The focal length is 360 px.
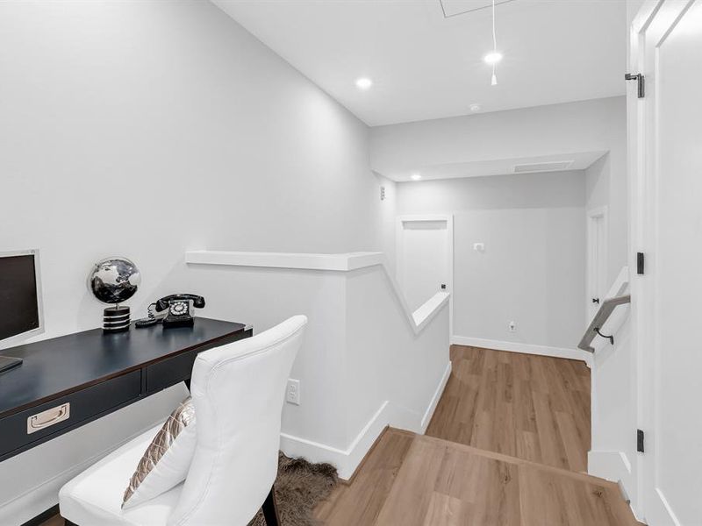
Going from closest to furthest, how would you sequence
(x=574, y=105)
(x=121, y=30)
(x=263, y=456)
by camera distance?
(x=263, y=456) → (x=121, y=30) → (x=574, y=105)

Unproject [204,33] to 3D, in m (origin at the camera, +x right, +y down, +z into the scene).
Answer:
(-0.90, -1.41, 2.23)

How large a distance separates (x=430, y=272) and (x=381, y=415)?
3769 mm

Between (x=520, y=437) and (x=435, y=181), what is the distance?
12.0ft

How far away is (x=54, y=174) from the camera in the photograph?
5.08ft

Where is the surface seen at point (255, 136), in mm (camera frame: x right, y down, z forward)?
(-697, -932, 2654)

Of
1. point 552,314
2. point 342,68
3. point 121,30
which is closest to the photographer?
point 121,30

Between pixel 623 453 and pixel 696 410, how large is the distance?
33.6 inches

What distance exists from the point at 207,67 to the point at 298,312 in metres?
1.66

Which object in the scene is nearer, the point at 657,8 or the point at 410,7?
the point at 657,8

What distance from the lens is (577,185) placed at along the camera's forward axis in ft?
15.3

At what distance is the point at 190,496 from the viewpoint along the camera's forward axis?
2.88 ft

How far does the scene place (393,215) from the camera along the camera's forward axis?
571 cm

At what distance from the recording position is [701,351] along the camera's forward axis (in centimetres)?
106

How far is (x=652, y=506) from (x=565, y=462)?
1534mm

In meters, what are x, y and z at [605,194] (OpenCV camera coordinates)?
(2.62, -0.71, 3.69)

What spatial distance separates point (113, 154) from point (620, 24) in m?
3.27

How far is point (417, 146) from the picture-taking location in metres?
4.35

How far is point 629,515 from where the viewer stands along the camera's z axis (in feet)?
4.80

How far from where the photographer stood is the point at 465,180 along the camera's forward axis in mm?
5279

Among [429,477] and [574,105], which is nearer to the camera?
[429,477]

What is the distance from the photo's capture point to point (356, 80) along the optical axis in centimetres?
330

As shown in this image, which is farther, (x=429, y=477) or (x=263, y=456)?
(x=429, y=477)
